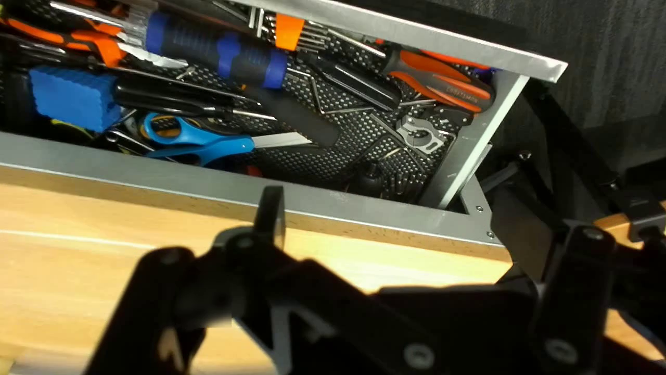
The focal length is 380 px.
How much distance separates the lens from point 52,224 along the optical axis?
356 millimetres

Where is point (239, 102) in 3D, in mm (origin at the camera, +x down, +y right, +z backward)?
(-89, -99, -397)

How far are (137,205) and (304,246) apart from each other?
0.157 metres

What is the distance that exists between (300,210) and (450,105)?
0.621ft

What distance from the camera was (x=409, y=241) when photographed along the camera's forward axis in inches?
15.25

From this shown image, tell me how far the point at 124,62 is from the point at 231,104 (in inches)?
4.15

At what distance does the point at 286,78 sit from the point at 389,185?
0.592 ft

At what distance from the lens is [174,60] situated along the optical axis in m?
0.359

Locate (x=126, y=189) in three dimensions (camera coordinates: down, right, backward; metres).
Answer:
(0.001, -0.189, -0.347)

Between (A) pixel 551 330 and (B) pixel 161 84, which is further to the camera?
(B) pixel 161 84

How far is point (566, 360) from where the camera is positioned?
6.8cm

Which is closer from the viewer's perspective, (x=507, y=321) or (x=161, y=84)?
(x=507, y=321)

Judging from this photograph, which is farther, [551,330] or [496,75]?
[496,75]

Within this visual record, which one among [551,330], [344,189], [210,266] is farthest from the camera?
[344,189]

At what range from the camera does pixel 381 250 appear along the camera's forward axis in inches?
15.18

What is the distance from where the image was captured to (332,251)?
0.385m

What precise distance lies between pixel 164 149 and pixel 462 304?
39.1 centimetres

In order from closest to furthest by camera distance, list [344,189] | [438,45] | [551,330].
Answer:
[551,330] < [438,45] < [344,189]

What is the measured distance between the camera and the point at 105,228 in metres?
0.358

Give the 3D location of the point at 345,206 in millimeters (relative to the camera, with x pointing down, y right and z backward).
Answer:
(19, 11, -396)

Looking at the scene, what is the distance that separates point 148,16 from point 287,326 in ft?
1.089

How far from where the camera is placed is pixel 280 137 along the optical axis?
1.374ft

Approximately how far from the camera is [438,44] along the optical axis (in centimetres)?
30.5
